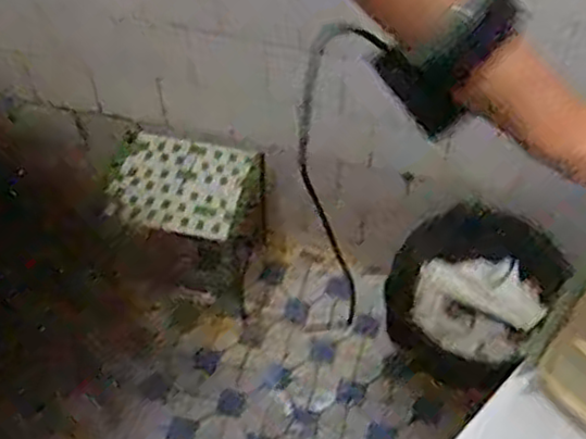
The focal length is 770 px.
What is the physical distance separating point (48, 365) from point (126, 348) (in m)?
0.121

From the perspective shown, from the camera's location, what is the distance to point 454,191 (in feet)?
3.697

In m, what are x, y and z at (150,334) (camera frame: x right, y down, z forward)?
(-0.231, 0.186, 1.260)

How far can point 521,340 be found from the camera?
1.052 metres

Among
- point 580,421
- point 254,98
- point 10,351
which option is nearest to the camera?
point 580,421

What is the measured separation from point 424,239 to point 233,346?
0.360 metres

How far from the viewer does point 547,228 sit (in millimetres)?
1044

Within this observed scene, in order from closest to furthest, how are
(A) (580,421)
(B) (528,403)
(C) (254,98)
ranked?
(A) (580,421), (B) (528,403), (C) (254,98)

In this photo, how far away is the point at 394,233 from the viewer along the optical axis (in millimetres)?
1228

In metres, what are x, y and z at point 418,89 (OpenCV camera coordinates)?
(0.080, -0.084, 0.493)

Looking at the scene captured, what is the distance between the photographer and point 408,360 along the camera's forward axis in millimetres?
1198

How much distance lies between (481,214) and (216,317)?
463mm

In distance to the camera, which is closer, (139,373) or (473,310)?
(473,310)

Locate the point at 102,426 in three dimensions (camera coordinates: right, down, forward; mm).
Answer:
(-286, 312, 1169)

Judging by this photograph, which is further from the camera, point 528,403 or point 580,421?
point 528,403

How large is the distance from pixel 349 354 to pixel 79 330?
431 mm

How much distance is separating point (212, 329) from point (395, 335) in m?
0.301

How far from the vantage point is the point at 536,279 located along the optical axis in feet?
3.685

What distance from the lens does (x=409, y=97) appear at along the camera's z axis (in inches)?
19.82

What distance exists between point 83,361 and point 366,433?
0.454m

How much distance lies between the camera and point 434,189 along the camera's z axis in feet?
3.754

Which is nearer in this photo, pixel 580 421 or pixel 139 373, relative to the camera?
pixel 580 421

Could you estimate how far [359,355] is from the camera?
1230 millimetres
